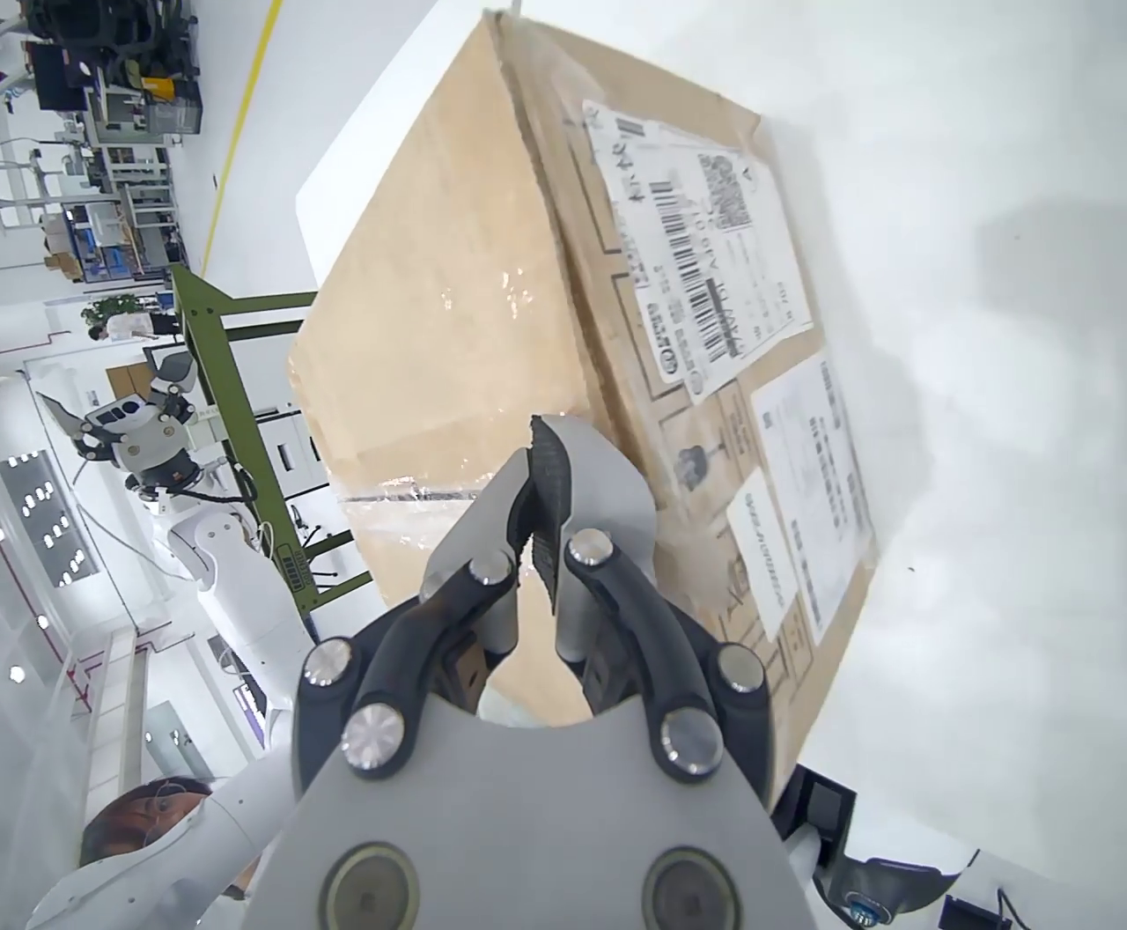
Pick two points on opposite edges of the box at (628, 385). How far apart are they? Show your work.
Physical size ≈ 27.1 cm
Edges: (343, 248), (864, 499)
Size in pixels = √((864 - 343)² + (499 - 248)²) = 578 px
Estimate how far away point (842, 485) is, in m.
0.191
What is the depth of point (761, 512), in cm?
14.2
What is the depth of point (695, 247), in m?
0.133
